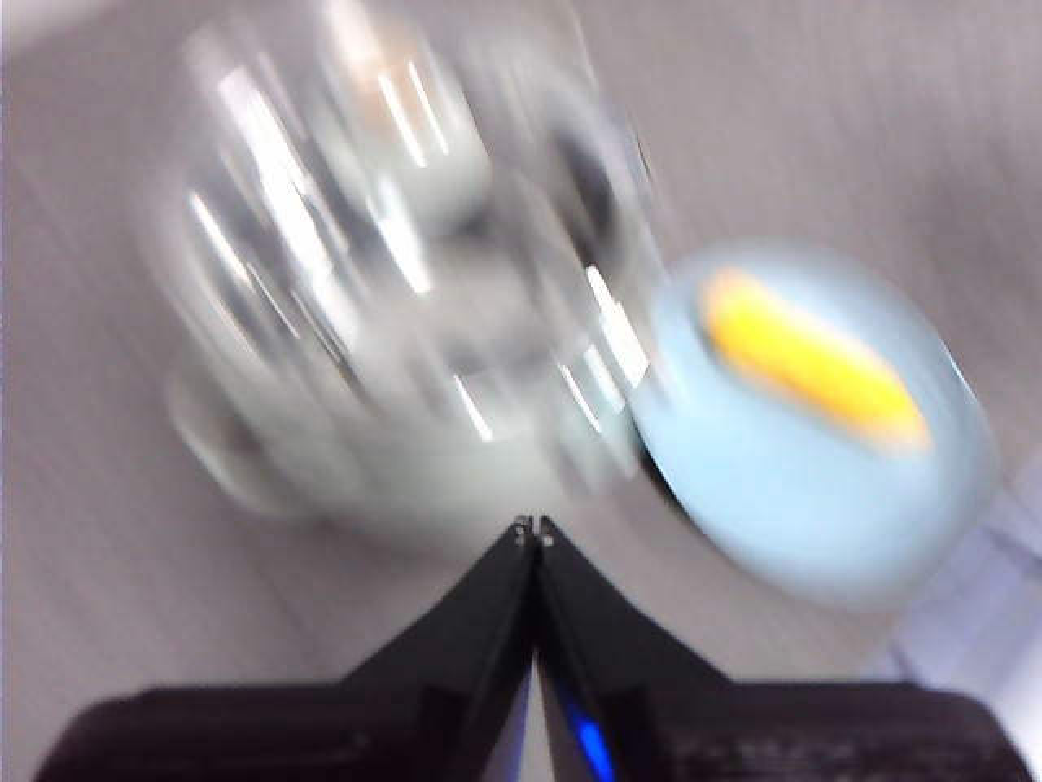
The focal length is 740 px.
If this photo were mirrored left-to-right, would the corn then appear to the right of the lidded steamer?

no

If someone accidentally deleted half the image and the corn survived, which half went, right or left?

left

